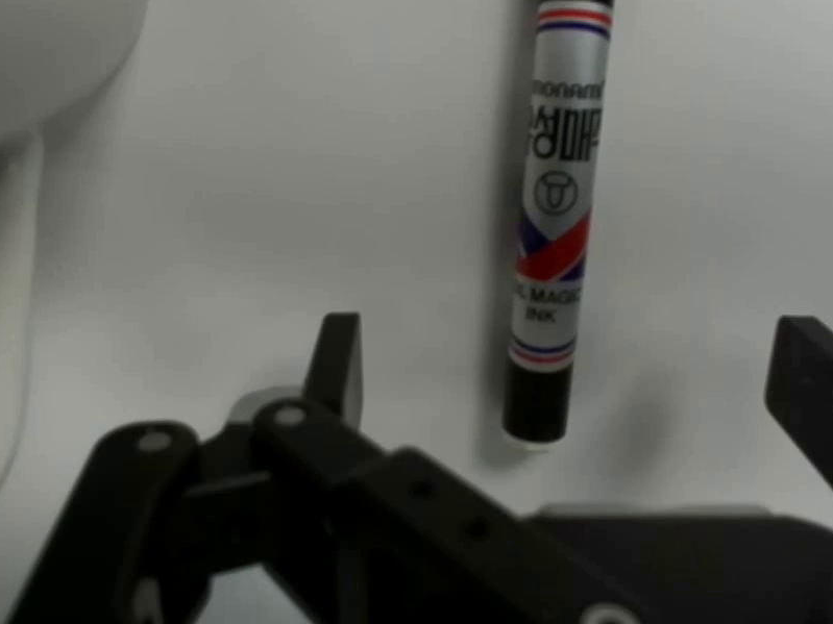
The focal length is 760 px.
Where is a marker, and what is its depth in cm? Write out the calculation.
Position in the image: (573, 28)
Endpoints: (527, 156), (594, 163)
Apparent size = √((594 - 527)² + (163 - 156)²) = 67 px
Actual size ≈ 1.4 cm
Distance from the camera = focal length · actual size / apparent size = 760 · 1.4 / 67 = 15.9 cm
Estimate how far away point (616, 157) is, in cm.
17.8
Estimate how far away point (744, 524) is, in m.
0.095
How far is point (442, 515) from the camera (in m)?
0.087
